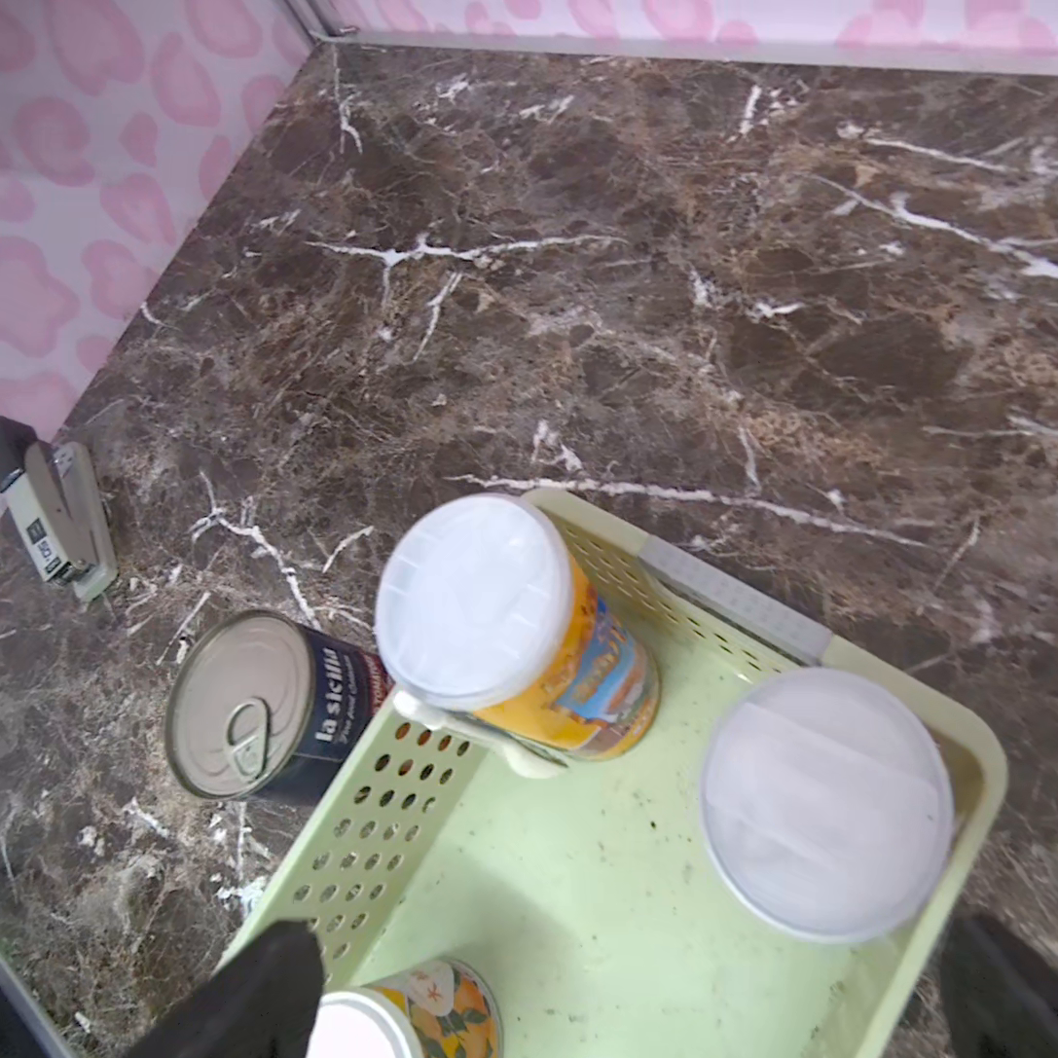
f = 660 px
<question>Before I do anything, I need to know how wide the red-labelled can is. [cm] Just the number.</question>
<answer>8.4</answer>
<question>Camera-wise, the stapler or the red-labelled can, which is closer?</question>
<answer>red-labelled can</answer>
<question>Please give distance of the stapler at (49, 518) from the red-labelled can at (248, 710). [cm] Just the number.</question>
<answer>33.1</answer>
